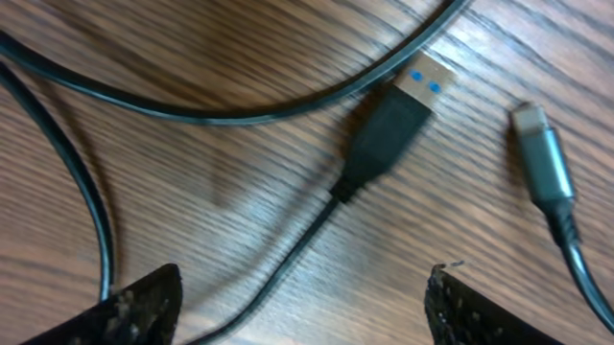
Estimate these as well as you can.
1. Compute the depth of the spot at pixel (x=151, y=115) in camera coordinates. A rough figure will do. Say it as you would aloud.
ten centimetres
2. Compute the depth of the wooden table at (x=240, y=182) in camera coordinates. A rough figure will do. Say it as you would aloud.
eleven centimetres
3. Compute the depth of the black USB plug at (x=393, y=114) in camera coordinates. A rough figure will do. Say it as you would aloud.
nine centimetres
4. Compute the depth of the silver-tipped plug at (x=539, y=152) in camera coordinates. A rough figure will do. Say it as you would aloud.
nine centimetres
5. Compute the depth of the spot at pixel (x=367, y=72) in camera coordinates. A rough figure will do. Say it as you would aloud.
nine centimetres
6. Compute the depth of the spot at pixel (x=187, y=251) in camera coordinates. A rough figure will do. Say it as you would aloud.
twelve centimetres
